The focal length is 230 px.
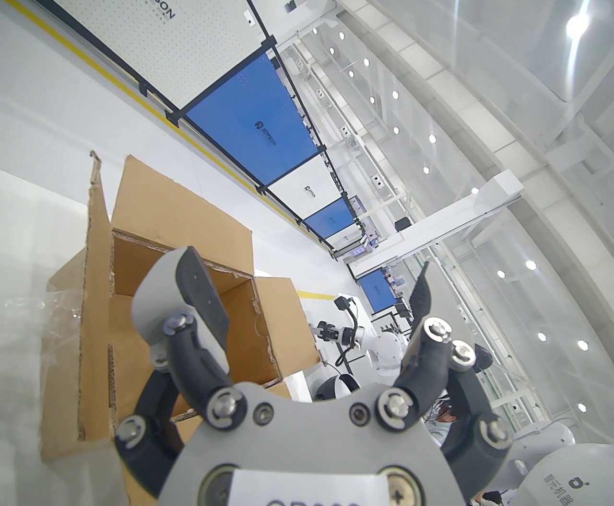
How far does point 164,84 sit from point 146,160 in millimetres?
814

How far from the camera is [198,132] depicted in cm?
224.8

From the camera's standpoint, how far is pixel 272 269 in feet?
8.457

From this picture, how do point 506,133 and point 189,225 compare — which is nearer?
point 189,225

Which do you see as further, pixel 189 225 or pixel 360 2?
pixel 360 2

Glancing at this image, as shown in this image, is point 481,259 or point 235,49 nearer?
point 235,49

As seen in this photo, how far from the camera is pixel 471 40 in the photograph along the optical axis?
214.64 inches

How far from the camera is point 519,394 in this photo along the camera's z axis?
6550 millimetres

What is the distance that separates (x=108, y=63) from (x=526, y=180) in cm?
817.0

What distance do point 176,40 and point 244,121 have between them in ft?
2.828

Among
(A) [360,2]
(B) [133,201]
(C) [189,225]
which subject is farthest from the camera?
(A) [360,2]

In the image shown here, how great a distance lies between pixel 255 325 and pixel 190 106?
2343 millimetres

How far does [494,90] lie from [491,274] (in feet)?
18.216

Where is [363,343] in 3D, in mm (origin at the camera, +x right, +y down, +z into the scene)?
(148, 262, 657)

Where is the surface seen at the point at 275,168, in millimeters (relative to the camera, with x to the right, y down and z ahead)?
(-500, -1150, 3106)

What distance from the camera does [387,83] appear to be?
7.357 metres

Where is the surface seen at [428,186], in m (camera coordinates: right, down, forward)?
(3.856, -2.239, 7.580)

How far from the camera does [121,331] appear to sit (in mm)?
366

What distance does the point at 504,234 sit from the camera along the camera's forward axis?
22.548 feet

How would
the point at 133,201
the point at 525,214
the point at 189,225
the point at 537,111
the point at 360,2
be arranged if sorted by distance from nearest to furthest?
the point at 133,201 → the point at 189,225 → the point at 537,111 → the point at 525,214 → the point at 360,2

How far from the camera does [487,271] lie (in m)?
7.610

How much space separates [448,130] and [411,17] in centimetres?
350.6

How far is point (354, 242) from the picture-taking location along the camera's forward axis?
6685mm
